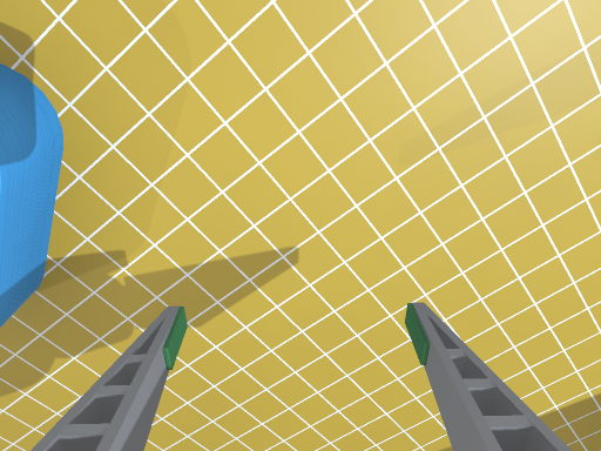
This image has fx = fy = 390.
**Question:** Tell me how far into the scene the spot at pixel (72, 340) sits, measured from the camera. Answer in cm. Number only.
**Answer:** 20.2

**Question:** What's the depth to the spot at pixel (378, 431)? Answer in cm. Number only.
**Answer:** 24.4

**Question:** Checking: how far is the spot at pixel (290, 446) from my camera right now? Answer in cm. Number only.
**Answer:** 24.7

**Question:** Please tell me the depth of the spot at pixel (344, 247) as seen from the camera. Answer in cm. Number only.
**Answer:** 18.3

**Question:** What depth would a depth sensor at the camera report for the spot at pixel (74, 359)? Answer in cm. Number only.
**Answer:** 20.8

**Question:** Looking at this photo, what's the depth of the spot at pixel (317, 95)? Answer in cm. Number only.
**Answer:** 15.2

